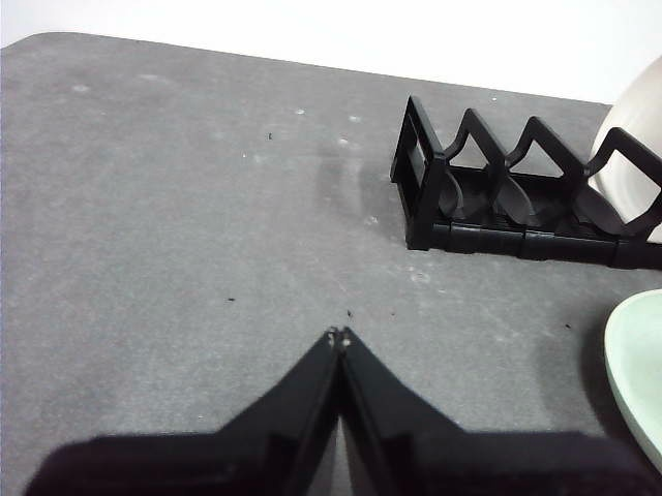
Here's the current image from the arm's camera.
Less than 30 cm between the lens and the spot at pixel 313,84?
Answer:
nope
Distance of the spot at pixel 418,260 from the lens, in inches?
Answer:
13.9 in, roughly.
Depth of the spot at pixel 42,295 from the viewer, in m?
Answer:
It's 0.277 m away.
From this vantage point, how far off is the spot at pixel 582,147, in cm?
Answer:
Roughly 59.2 cm.
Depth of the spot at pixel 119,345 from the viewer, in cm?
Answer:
Somewhere near 25.6 cm.
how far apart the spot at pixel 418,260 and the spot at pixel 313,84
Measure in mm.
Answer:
Estimated: 386 mm.
